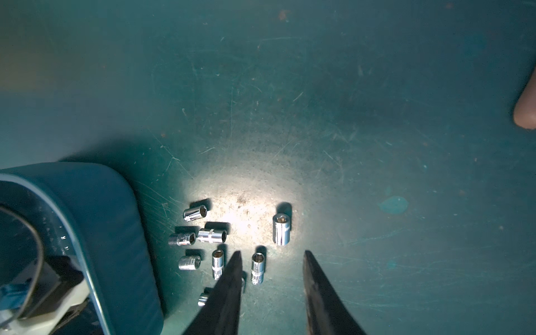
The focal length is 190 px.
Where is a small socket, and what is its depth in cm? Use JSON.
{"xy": [194, 213], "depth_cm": 18.0}
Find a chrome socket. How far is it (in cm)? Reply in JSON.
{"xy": [281, 220], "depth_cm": 16.8}
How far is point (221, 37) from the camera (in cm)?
14.8
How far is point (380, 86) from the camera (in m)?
0.13
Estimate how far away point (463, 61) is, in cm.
12.2
